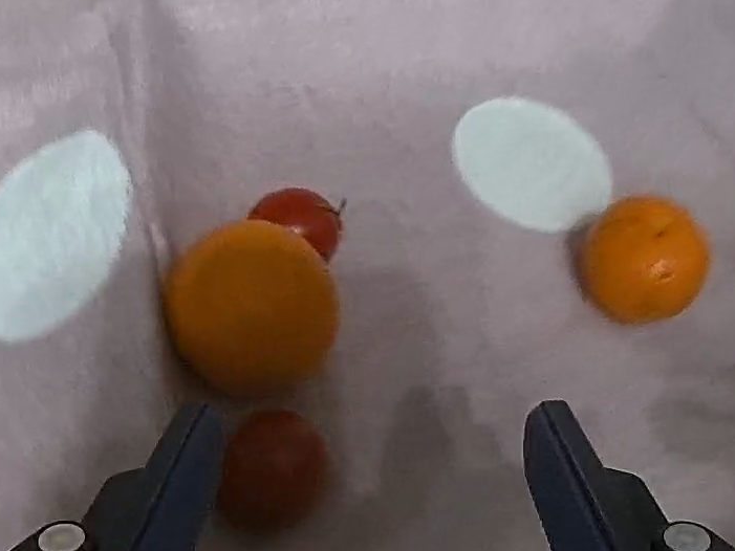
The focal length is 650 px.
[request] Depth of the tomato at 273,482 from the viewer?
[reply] I'd estimate 14.3cm.
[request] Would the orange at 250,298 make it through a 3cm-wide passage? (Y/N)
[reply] N.
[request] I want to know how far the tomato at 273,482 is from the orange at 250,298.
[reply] I get 4.4cm.
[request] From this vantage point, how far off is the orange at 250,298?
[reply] Roughly 15.0cm.
